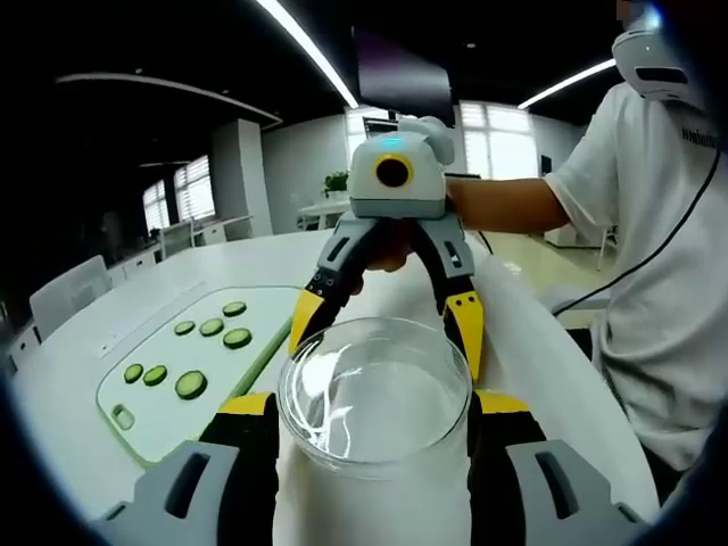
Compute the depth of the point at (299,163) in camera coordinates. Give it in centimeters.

I'd say 444.6 cm.

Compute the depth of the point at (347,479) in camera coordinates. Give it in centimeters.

I'd say 8.7 cm.

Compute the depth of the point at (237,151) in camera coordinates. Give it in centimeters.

I'd say 335.5 cm.

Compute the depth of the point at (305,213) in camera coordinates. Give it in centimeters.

I'd say 221.2 cm.

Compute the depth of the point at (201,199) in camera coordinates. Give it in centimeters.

I'd say 401.4 cm.

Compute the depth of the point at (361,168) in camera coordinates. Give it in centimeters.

I'd say 16.3 cm.

